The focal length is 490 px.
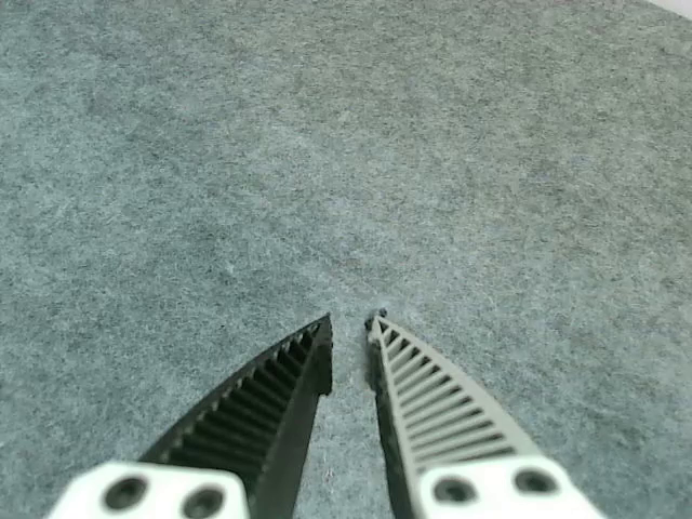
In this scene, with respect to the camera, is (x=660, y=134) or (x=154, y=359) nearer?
(x=154, y=359)

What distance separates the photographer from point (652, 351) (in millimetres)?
225

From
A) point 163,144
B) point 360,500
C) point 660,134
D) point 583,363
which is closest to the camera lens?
point 360,500

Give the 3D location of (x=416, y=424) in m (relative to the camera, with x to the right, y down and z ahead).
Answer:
(0.013, 0.031, 0.091)

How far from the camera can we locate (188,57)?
11.28 inches

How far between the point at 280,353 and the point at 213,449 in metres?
0.033

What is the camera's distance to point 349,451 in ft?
0.645

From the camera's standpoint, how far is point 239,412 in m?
0.095

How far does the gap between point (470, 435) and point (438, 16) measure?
30.3cm

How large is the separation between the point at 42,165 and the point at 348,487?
0.697 feet

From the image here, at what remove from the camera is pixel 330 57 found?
0.295 meters

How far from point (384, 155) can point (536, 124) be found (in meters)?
0.094

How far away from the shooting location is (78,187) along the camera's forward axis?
0.243 meters

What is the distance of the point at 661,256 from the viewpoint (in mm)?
249

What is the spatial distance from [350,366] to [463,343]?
52 millimetres

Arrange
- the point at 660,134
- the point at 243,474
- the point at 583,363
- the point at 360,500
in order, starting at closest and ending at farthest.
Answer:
the point at 243,474 → the point at 360,500 → the point at 583,363 → the point at 660,134

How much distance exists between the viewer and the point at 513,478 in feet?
0.247

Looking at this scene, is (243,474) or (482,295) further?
(482,295)

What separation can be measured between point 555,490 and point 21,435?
20.1 centimetres

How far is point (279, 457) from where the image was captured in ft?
0.298

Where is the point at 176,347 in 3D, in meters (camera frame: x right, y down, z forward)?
(-0.072, 0.038, 0.211)

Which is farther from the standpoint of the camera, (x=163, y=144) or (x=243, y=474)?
(x=163, y=144)

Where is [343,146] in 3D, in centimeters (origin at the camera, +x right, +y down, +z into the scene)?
(-0.1, -6.1, 26.5)
